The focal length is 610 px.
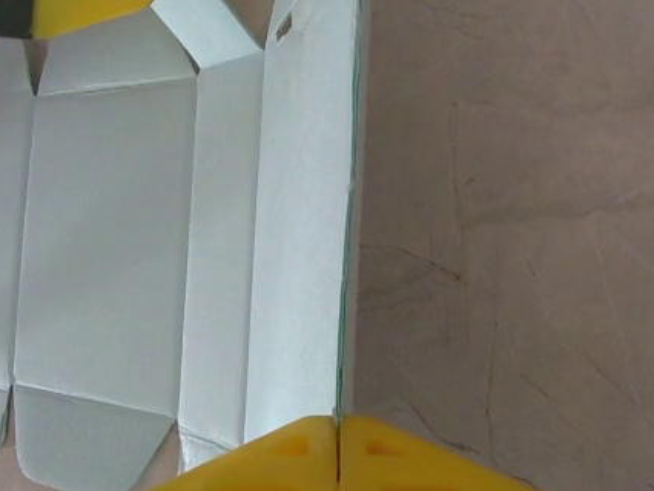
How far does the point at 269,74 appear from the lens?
228mm

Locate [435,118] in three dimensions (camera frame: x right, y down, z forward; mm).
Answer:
(37, -43, 204)

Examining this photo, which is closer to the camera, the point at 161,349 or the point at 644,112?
the point at 644,112

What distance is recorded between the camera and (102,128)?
0.275 m

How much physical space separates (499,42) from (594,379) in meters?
0.110

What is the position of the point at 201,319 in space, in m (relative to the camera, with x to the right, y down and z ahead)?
(-0.050, 0.030, 0.243)

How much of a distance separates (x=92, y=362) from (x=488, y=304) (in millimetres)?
176

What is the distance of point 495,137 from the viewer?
0.640 feet

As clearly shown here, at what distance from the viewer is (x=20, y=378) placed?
288 mm

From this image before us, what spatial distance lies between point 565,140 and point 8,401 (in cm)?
27.2

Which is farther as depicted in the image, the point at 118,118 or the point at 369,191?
the point at 118,118

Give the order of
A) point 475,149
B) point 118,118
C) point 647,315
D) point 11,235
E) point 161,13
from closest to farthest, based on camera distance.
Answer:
point 647,315
point 475,149
point 161,13
point 118,118
point 11,235

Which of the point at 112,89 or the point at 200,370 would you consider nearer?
the point at 200,370

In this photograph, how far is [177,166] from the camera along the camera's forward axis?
0.254m

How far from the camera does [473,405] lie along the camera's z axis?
0.194m

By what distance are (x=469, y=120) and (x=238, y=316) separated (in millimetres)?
113

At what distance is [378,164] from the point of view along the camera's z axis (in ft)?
0.699

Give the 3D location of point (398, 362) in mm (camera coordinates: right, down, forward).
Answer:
(24, 40, 206)

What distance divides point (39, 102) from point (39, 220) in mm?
59

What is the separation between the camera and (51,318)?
28.2cm

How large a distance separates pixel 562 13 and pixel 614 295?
0.294 feet

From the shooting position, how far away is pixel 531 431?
0.185 metres

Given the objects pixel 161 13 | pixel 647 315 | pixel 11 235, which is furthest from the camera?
pixel 11 235
